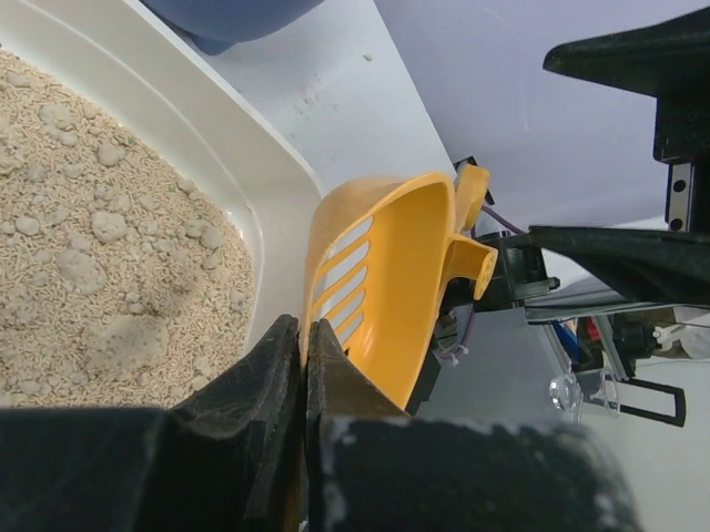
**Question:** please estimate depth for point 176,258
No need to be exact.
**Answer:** 0.32 m

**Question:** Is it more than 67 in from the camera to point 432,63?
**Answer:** nope

